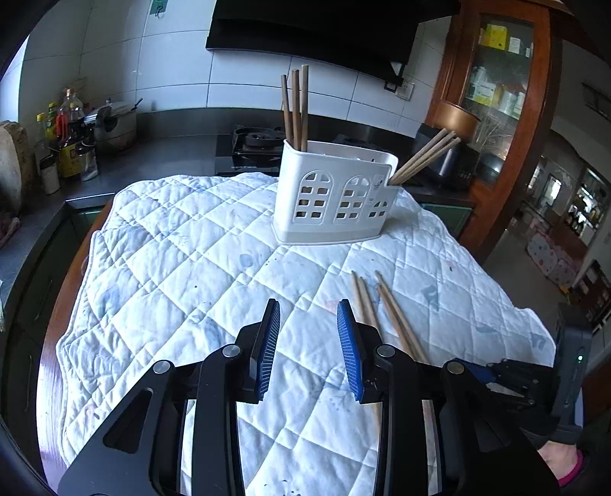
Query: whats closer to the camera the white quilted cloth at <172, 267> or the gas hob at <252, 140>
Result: The white quilted cloth is nearer the lens.
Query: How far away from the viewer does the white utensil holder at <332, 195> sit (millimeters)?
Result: I'd estimate 316 mm.
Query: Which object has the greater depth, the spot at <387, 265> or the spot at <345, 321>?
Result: That's the spot at <387, 265>.
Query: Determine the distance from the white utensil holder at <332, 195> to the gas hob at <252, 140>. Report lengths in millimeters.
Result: 513 mm
